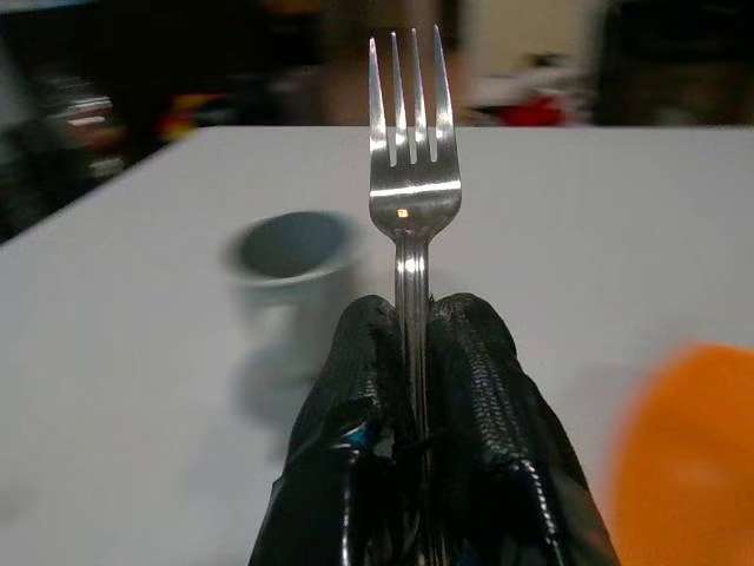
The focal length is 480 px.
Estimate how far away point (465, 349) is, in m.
0.074
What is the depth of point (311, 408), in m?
0.068
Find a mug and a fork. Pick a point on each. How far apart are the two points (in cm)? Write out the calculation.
Mug: pixel (297, 282), depth ≈ 24.0 cm
Fork: pixel (415, 183), depth ≈ 11.8 cm
Difference across the image ≈ 5.5 cm
Depth difference = 24.0 - 11.8 = 12.2 cm
Straight-line distance = sqrt(difference across the image^2 + depth difference^2) = sqrt(5.5^2 + 12.2^2) = 13.4 cm
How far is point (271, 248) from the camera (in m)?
0.275
